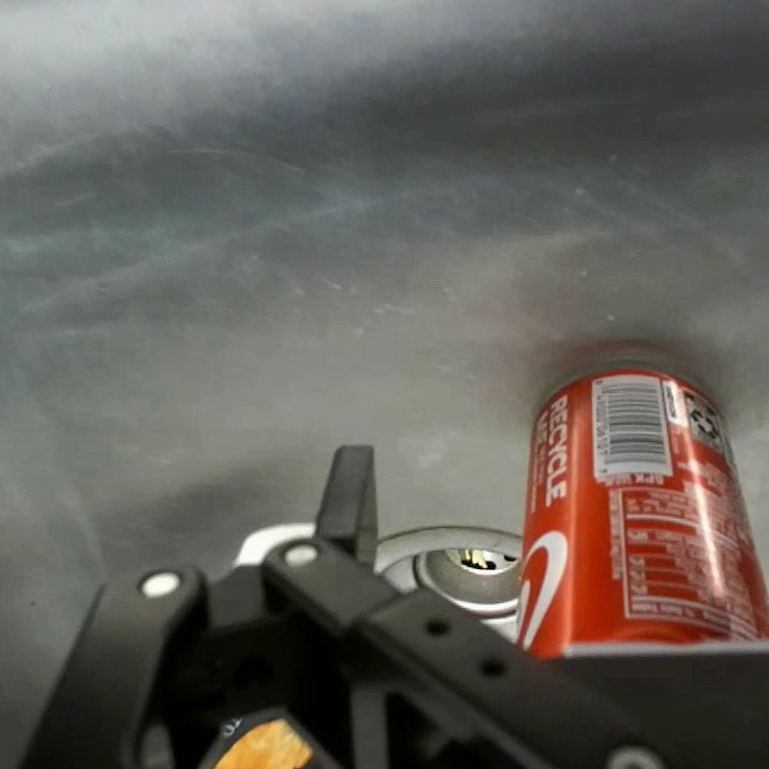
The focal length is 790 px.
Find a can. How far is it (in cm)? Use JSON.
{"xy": [641, 563], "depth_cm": 16.7}
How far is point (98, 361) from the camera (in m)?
0.241
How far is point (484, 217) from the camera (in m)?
0.203
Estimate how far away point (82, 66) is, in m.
0.190
